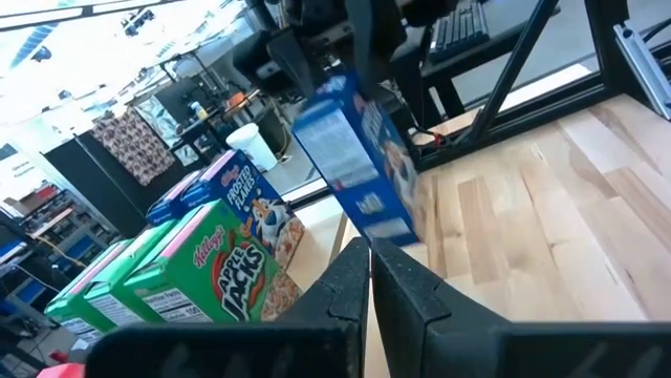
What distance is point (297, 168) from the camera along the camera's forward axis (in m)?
3.79

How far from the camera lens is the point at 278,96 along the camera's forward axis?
33.8 centimetres

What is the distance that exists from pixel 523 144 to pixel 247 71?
0.46 m

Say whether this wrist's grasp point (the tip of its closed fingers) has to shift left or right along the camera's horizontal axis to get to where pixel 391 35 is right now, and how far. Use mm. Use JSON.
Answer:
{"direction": "right", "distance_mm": 32}

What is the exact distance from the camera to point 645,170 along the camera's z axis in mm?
390

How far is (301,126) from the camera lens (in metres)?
0.22

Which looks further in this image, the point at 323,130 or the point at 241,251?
the point at 241,251

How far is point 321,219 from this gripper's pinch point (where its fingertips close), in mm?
296

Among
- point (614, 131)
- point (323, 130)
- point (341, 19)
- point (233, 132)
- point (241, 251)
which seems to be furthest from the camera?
point (233, 132)

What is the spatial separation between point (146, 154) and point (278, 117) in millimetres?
2349

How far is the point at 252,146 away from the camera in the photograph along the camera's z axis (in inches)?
166.89

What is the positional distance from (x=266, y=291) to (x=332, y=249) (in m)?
0.10

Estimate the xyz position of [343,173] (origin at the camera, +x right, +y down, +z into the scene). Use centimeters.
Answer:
(0.3, -1.2, 22.9)

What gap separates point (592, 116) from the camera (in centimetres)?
51.7

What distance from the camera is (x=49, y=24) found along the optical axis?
3.01 metres

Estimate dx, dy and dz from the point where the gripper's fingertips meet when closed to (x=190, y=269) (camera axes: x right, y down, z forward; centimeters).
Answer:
(-10.1, 2.8, 9.7)

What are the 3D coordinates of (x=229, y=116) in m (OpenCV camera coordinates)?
(-1.492, -1.036, 4.619)

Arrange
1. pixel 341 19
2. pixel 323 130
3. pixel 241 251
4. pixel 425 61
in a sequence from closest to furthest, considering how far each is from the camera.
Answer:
pixel 323 130, pixel 241 251, pixel 341 19, pixel 425 61

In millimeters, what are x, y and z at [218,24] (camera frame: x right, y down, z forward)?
(-1740, -2425, 4889)

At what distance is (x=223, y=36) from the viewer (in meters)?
4.95

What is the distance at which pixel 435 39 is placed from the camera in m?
1.02

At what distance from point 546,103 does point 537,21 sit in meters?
0.16

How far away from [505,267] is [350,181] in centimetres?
26.3

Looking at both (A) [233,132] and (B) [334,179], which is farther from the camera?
(A) [233,132]

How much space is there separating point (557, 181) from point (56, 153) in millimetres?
5862

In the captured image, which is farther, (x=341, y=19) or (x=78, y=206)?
(x=78, y=206)

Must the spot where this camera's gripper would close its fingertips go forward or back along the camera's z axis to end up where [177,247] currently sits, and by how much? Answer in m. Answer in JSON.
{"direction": "forward", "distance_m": 0.096}
